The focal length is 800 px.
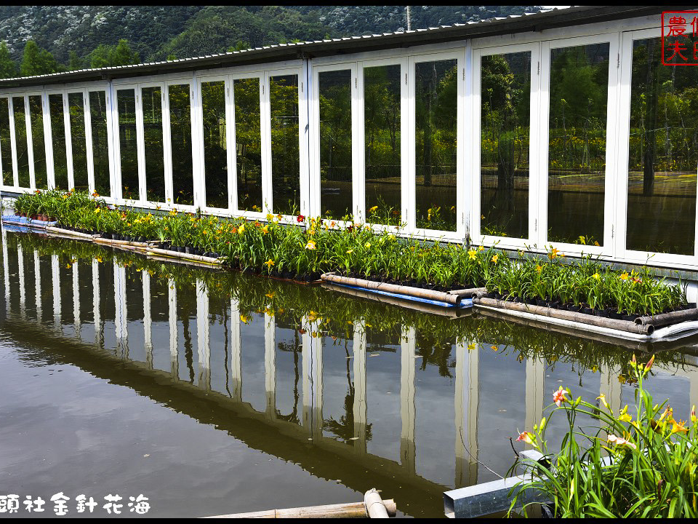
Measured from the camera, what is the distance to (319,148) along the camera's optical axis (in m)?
12.4

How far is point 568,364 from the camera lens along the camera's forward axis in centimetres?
675

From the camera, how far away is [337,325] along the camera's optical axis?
8322 mm

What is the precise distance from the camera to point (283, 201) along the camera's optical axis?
1324 centimetres

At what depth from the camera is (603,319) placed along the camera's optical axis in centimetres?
767

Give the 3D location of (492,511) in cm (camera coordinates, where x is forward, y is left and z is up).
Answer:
(385, -69, -120)

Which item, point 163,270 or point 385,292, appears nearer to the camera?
point 385,292

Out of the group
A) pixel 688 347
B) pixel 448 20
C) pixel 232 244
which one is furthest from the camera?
pixel 448 20

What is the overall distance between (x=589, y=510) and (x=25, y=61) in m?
61.6

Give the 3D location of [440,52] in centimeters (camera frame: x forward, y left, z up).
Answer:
(1059, -122, 279)

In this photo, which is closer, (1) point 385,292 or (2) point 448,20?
(1) point 385,292

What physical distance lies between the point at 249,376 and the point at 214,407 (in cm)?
81

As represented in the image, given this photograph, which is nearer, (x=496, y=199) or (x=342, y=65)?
(x=496, y=199)

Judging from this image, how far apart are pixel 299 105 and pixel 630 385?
7.97 metres

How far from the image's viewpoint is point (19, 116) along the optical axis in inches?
799

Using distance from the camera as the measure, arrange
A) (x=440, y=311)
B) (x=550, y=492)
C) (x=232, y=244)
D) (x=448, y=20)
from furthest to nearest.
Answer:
(x=448, y=20)
(x=232, y=244)
(x=440, y=311)
(x=550, y=492)

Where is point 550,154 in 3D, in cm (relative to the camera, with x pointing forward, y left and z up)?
(954, -242, 129)

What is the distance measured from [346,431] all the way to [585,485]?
86.2 inches

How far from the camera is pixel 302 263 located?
10740 mm

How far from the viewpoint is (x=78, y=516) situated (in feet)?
13.5

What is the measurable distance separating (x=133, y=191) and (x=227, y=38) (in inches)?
1849

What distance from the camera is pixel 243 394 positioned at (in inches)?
241

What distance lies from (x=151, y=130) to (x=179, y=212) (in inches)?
78.7
